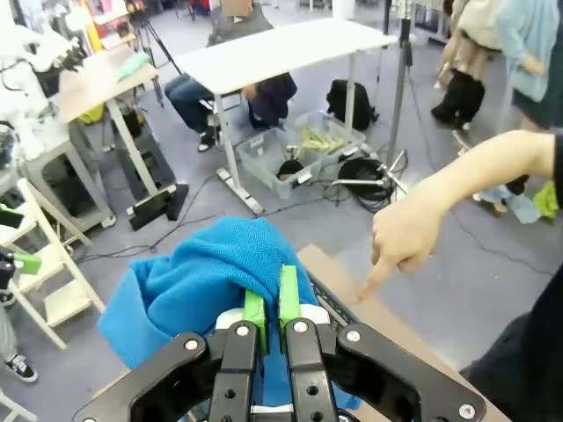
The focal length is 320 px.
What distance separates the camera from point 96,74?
1697mm

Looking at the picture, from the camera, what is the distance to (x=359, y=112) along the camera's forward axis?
229.3 cm

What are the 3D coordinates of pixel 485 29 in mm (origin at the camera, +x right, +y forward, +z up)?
(1472, 1667, 1377)

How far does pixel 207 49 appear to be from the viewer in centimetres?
158.5

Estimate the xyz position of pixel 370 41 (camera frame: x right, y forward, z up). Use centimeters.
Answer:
(49.4, 152.5, 98.2)

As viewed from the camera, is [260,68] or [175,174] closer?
[260,68]

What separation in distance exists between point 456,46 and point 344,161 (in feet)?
5.58

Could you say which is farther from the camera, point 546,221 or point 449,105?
point 449,105

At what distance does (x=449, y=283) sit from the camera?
152.0 centimetres

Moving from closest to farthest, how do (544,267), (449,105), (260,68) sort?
(260,68) → (544,267) → (449,105)

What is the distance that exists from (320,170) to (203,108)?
0.96 m

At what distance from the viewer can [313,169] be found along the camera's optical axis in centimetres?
199.6

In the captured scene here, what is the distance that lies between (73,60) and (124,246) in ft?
3.94

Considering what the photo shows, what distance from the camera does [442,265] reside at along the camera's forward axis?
62.92 inches

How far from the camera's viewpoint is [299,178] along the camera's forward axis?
6.394ft

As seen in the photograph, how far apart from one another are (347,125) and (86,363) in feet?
7.49

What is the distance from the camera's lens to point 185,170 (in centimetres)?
229.7

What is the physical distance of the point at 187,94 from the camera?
2.05 metres

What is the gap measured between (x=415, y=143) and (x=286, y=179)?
113.8cm

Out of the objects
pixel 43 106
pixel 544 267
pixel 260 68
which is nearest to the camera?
pixel 260 68

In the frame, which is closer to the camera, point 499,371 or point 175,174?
point 499,371

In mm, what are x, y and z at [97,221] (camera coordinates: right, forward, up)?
(-1196, 1857, -4)

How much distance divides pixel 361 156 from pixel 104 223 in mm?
1841
